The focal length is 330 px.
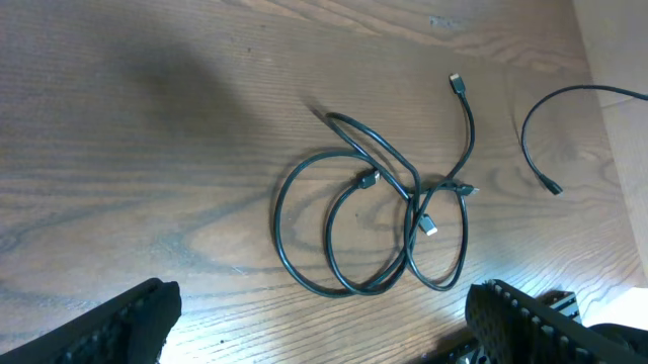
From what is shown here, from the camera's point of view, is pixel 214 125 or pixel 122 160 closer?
pixel 122 160

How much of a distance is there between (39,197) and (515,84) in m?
0.647

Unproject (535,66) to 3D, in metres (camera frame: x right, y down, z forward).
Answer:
(0.391, -0.219, 0.611)

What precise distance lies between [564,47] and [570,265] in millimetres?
466

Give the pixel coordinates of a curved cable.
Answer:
[523,132]

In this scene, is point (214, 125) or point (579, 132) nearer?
point (214, 125)

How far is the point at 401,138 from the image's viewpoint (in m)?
0.397

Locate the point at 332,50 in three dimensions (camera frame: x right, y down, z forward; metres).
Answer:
(0.007, -0.148, 0.367)

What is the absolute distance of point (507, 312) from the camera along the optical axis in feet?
0.276

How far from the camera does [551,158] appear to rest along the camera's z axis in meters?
0.580

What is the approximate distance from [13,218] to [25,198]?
0.046ft

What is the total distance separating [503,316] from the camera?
86 millimetres

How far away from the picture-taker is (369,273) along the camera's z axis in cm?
34.0

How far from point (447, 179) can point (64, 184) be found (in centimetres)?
38.8

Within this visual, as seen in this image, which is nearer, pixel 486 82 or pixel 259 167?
pixel 259 167

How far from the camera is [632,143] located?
2.300 feet

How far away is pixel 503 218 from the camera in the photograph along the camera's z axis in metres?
0.475

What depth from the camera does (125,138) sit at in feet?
0.814
